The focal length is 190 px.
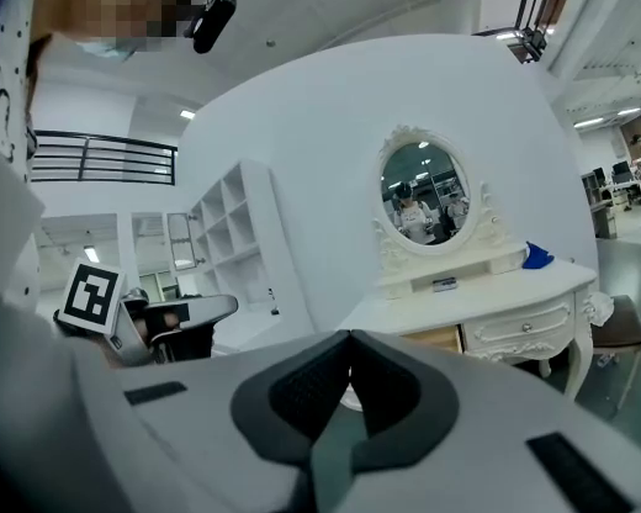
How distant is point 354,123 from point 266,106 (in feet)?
3.08

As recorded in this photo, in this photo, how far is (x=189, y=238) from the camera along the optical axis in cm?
168.3

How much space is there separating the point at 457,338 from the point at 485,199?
25.79 inches

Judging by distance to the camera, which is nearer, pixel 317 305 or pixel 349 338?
pixel 349 338

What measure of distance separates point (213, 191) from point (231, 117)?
0.93 metres

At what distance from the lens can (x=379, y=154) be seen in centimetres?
87.6

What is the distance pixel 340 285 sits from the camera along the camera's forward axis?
3.902ft

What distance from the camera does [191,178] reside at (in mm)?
2222

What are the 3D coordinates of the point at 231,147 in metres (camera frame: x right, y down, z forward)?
(-0.942, -1.076, 1.652)

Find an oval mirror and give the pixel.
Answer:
(427,191)

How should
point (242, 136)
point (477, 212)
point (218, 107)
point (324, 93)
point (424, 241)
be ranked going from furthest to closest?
point (218, 107) → point (242, 136) → point (324, 93) → point (424, 241) → point (477, 212)

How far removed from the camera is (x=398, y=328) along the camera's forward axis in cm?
58.1

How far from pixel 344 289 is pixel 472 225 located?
822 mm

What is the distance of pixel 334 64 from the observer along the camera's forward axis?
94.4cm

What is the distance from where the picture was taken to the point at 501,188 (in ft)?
1.96

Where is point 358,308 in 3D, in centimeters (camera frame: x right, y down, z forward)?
(18.6, 26.9, 92.3)

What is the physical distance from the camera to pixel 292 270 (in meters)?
1.36

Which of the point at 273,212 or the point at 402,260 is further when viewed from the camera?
the point at 273,212
